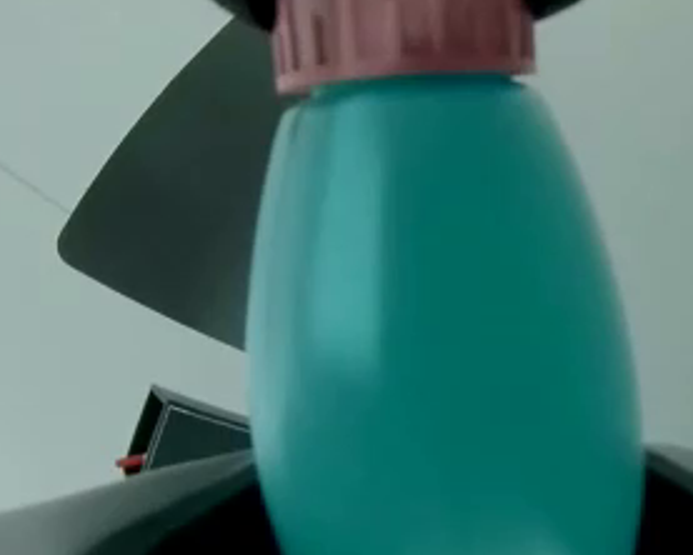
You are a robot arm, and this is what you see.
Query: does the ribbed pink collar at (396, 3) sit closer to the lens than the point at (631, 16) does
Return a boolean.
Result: true
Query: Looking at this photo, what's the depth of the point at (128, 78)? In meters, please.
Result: 0.578 m.
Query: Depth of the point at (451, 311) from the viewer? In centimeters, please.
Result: Looks like 5.0 cm.
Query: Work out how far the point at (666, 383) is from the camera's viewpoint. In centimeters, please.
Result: Its depth is about 14.0 cm.
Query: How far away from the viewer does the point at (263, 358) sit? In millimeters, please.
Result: Maybe 68 mm.
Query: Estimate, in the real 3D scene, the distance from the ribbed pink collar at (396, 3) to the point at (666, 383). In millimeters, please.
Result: Straight line: 200 mm.
